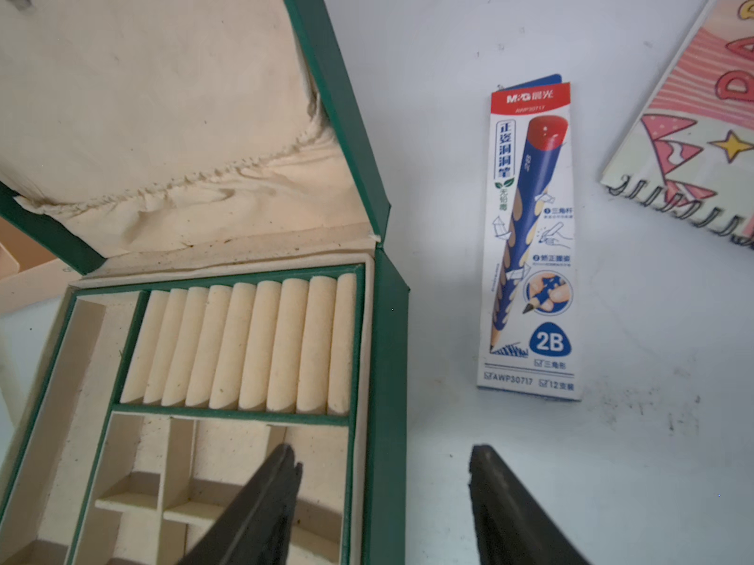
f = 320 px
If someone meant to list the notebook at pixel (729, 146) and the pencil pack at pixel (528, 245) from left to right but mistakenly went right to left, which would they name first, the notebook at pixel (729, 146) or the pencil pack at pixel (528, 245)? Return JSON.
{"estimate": "the notebook"}
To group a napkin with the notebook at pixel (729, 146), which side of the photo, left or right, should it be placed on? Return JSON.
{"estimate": "right"}
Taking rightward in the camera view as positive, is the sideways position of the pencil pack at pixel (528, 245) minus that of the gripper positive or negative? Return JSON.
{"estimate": "positive"}
